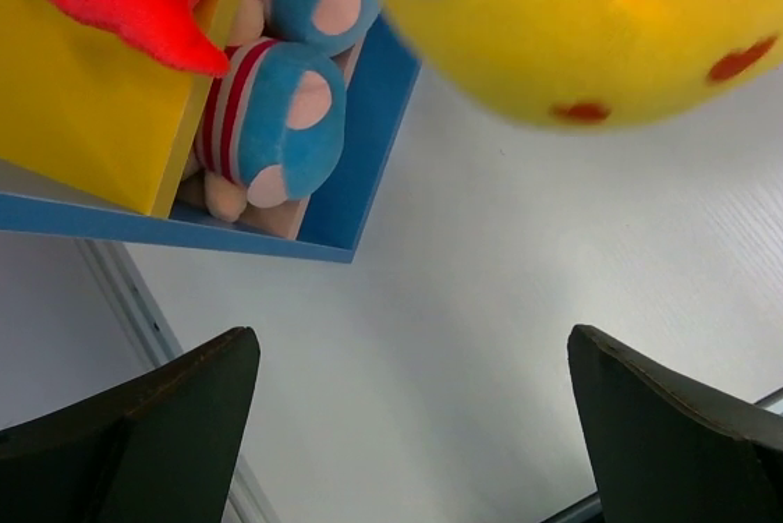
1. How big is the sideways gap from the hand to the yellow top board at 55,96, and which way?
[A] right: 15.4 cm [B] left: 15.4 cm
B
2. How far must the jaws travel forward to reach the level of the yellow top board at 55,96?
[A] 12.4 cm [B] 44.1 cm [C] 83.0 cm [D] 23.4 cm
A
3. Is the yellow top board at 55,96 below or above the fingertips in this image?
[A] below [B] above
B
